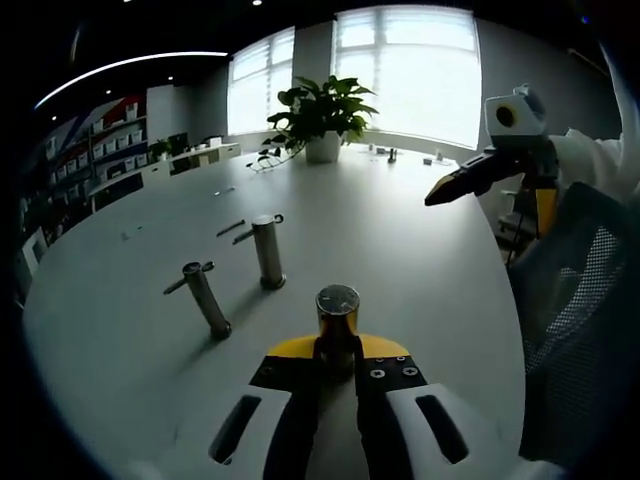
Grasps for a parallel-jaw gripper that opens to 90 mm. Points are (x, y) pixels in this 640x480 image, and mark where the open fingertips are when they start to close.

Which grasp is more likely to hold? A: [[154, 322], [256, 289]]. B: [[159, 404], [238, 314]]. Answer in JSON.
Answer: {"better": "A", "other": "misses"}

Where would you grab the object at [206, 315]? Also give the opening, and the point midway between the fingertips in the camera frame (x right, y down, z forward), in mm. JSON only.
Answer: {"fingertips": [[157, 325], [248, 285]], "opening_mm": 76, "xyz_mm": [-89, 42, 121]}

